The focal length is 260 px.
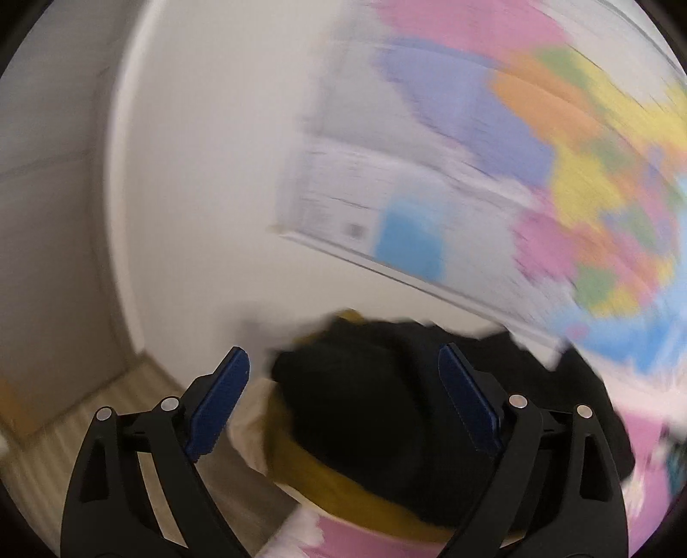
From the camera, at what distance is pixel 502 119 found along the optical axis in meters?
0.245

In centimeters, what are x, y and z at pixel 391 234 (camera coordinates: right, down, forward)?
(5.9, -6.1, 36.0)

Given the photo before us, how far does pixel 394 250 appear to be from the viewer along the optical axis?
14.49 inches

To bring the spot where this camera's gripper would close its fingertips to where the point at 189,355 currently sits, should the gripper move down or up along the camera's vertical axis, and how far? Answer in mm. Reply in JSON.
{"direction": "down", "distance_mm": 227}

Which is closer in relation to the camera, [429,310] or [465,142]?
[465,142]

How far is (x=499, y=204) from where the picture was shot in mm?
287

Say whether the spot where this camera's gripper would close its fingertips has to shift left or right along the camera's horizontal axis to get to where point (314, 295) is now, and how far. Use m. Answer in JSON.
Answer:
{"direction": "left", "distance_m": 0.058}

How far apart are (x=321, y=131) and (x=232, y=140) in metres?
0.182

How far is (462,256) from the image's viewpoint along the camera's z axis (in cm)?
33.1

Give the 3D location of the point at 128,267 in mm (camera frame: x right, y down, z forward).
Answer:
(-847, -44, 759)

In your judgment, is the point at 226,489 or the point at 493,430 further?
the point at 226,489

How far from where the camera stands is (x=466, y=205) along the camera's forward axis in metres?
0.305

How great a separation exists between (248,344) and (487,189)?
22.38 inches

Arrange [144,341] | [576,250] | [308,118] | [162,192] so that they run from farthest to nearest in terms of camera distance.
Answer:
[144,341] → [162,192] → [308,118] → [576,250]

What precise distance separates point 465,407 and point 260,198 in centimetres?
42.6

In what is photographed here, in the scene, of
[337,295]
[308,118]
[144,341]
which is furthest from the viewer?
[144,341]

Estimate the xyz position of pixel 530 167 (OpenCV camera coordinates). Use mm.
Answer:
(226, -139, 254)

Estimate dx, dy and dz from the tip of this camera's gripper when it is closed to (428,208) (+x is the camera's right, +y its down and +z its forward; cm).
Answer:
(10.4, -12.6, 19.7)

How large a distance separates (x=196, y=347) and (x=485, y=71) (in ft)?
3.088

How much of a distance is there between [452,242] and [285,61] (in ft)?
1.242

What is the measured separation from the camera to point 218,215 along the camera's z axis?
1.536ft

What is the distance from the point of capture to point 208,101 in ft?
1.244

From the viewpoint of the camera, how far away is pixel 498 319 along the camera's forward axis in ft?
1.120

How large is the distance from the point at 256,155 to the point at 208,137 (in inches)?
5.52

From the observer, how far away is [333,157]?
34.6 centimetres

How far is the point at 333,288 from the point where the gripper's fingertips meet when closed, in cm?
29.7

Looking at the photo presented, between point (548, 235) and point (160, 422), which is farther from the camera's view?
point (548, 235)
